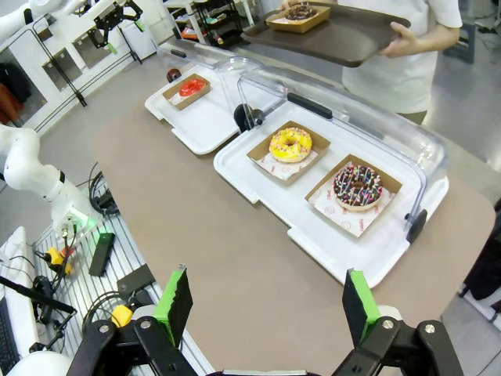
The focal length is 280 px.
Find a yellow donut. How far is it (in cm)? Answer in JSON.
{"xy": [291, 144], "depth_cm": 62.3}
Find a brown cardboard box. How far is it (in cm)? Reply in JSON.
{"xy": [294, 27], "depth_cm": 62.6}
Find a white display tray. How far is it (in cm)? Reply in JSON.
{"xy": [373, 254], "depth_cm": 44.7}
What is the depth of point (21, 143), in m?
0.641
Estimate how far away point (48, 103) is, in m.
3.226
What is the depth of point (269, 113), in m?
0.711
